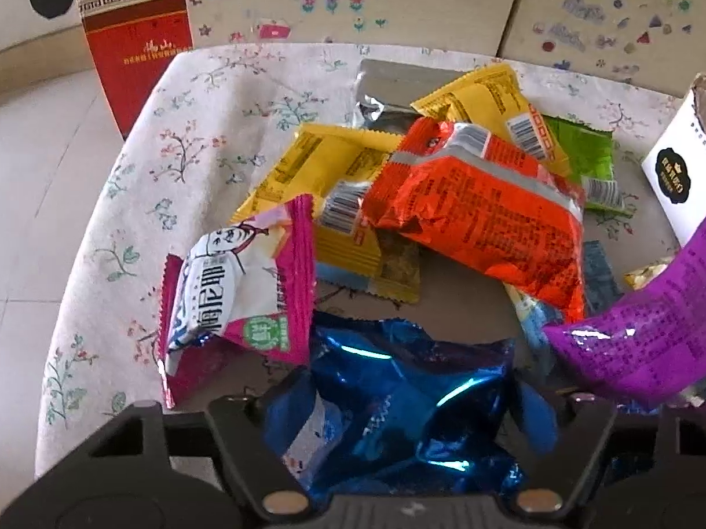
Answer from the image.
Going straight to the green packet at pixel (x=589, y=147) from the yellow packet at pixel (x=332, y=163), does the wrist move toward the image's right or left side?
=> Right
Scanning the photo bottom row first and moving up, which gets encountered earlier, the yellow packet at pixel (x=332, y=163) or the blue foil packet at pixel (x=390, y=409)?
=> The blue foil packet
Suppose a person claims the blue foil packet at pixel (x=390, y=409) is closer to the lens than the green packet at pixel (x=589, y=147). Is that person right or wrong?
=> Right
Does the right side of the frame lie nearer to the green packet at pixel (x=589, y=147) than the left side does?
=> Yes
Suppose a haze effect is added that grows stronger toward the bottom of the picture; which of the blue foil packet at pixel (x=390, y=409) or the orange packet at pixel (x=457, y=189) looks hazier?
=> The blue foil packet
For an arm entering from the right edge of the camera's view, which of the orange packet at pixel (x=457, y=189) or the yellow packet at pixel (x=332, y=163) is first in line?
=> The orange packet
